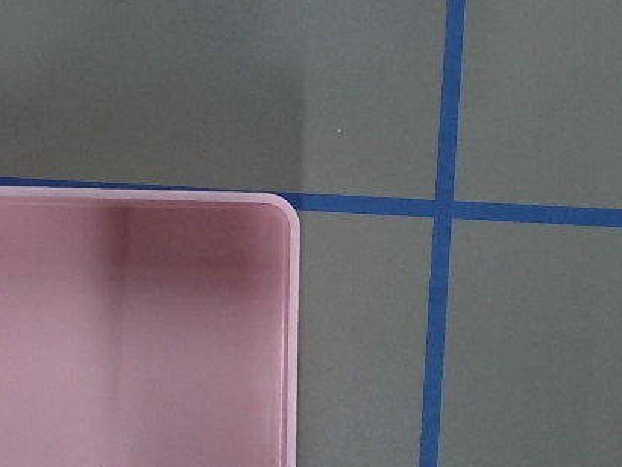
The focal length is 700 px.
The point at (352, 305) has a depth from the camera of 40.5cm.
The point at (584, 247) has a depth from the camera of 40.0cm.
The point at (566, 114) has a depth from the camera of 39.4cm.
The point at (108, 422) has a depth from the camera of 41.0cm.
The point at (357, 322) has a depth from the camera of 40.6cm.
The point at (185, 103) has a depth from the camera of 39.8cm.
